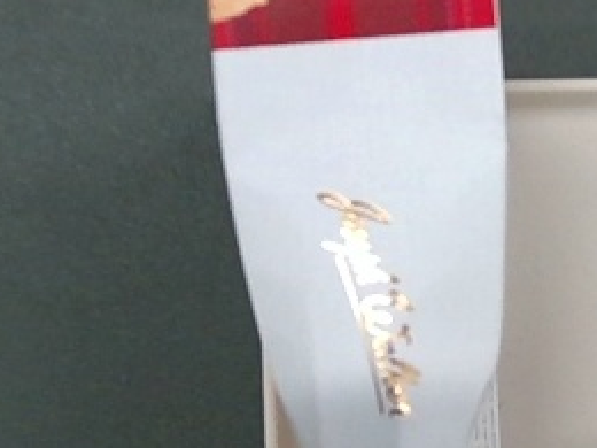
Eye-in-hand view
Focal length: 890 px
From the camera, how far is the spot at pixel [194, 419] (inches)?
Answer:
9.7 inches.
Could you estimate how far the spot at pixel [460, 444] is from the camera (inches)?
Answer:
4.7 inches.
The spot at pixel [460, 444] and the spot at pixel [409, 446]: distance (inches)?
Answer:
0.3 inches.
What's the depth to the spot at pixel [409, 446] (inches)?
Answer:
4.7 inches.
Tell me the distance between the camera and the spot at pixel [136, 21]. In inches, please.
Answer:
10.0 inches.
